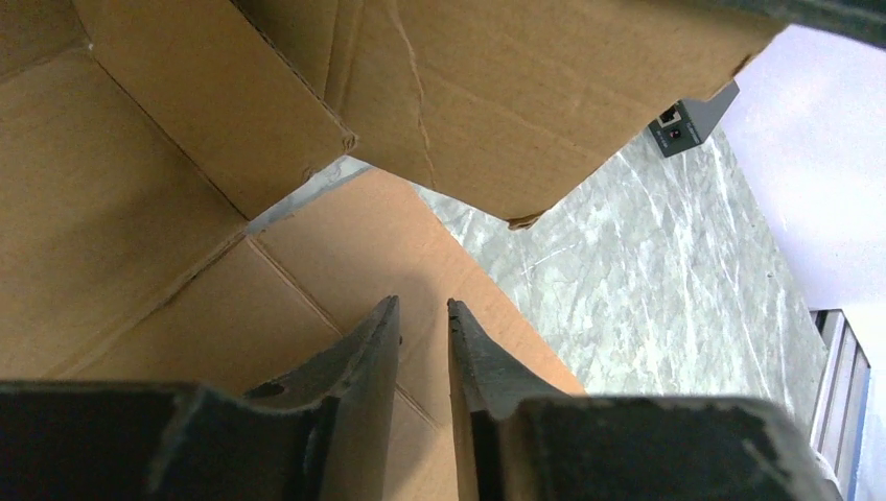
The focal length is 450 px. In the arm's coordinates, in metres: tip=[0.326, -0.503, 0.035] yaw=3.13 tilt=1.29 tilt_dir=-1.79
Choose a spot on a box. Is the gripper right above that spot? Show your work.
Box: at (167, 127)
Going straight down, the gripper lands at: (402, 312)
Error right in the picture ≈ -0.081 m
Error up in the picture ≈ 0.040 m
Picture right, in the arm's axes = (cos(yaw), sin(yaw)) = (cos(3.13), sin(3.13)) = (-1.000, 0.012)
Picture up, in the arm's axes = (-sin(yaw), cos(yaw)) = (-0.012, -1.000)
Move = error right · picture right + error up · picture up = -0.081 · (-1.000, 0.012) + 0.040 · (-0.012, -1.000) = (0.081, -0.041) m
New position = tip + move = (0.326, -0.503) + (0.081, -0.041) = (0.407, -0.544) m
Length of the move = √(0.081² + (-0.041)²) = 0.091 m
Lined up (within 0.02 m)? 0.091 ≥ 0.02, so no
